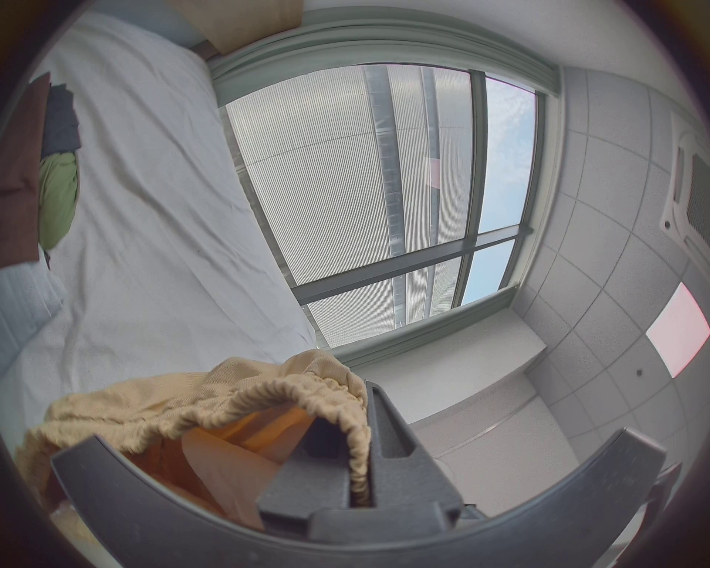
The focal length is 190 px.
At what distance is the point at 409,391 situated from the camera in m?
1.827

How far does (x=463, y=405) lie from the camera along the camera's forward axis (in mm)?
1729

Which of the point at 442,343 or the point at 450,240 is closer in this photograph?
the point at 450,240

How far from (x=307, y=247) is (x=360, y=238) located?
394 millimetres

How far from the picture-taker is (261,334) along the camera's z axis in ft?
2.252

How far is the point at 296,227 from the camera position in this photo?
1228 millimetres

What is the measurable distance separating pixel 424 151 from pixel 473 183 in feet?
1.801

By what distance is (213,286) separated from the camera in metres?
0.471

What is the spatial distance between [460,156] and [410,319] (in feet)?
5.314

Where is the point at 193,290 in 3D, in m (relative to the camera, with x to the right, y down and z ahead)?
(-0.393, 0.014, 0.381)

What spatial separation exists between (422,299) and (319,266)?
1.097 metres

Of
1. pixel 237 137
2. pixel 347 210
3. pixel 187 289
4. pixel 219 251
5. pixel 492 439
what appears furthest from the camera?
pixel 492 439

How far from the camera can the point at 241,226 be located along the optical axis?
2.462ft

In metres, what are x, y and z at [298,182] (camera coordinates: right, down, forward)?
(-0.342, -0.613, 1.052)

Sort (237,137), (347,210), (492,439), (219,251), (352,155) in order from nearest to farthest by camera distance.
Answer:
(219,251) < (237,137) < (352,155) < (347,210) < (492,439)

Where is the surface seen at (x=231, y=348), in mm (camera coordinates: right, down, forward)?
(-349, 182, 470)

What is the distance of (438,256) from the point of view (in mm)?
1545

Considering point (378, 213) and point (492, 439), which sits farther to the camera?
point (492, 439)

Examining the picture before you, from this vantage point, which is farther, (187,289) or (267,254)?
(267,254)

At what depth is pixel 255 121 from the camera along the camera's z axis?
76.2cm

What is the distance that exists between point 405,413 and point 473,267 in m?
1.684

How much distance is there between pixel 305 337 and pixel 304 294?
348 millimetres

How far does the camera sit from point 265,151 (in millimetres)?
882
